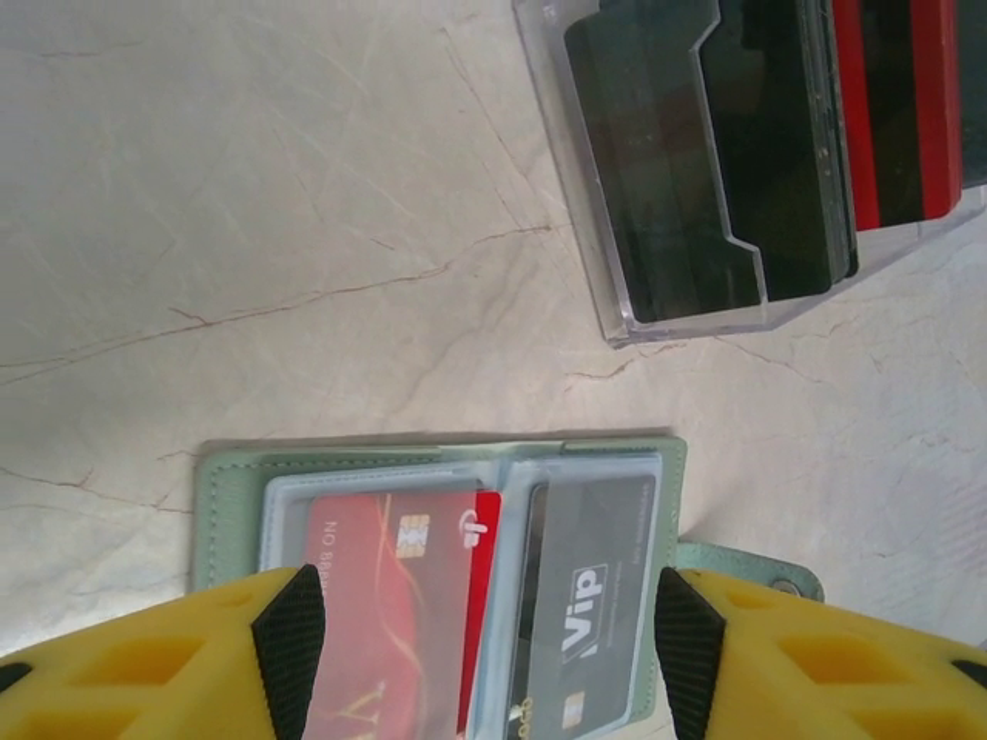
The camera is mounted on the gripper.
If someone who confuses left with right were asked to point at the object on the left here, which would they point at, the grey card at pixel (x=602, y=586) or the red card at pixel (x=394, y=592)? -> The grey card
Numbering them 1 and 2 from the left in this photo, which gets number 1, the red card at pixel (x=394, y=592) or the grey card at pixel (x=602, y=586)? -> The red card
